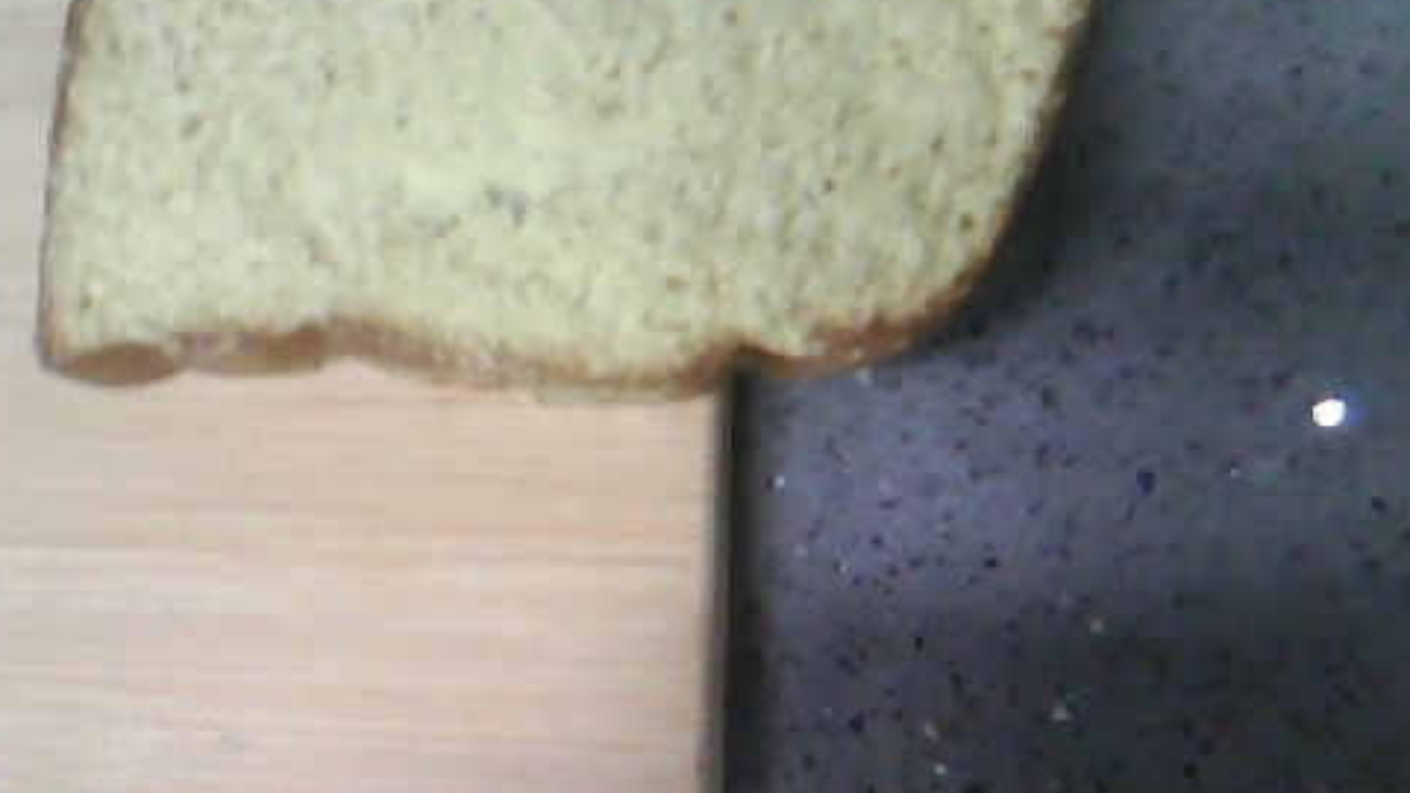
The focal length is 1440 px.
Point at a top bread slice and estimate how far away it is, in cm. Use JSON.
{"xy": [597, 151], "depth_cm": 19.8}
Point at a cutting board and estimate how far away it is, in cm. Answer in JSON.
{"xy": [348, 591], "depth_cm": 22.3}
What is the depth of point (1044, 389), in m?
0.217
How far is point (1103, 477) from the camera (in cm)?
21.6
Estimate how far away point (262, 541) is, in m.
0.226
